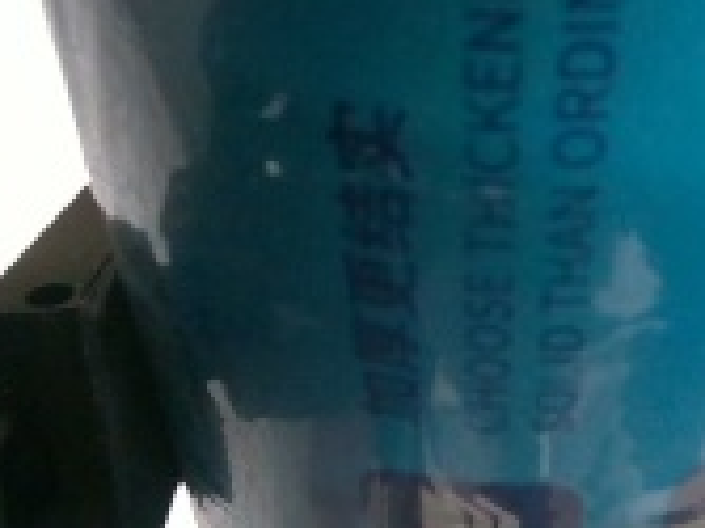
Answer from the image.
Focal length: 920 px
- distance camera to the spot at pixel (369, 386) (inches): 2.5
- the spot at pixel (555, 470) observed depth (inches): 2.6
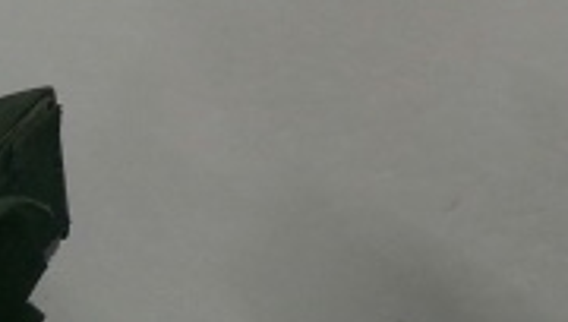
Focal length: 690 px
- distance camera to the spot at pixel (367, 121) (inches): 5.9
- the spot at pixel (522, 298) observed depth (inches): 5.3
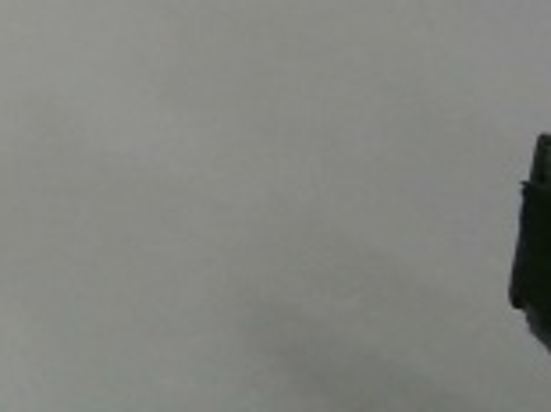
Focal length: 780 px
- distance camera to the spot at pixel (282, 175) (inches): 6.7
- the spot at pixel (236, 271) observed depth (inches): 6.4
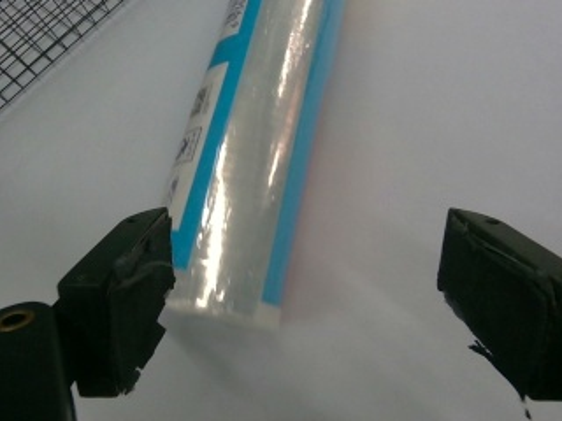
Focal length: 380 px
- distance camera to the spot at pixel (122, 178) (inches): 8.4
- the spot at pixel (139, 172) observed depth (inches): 8.4
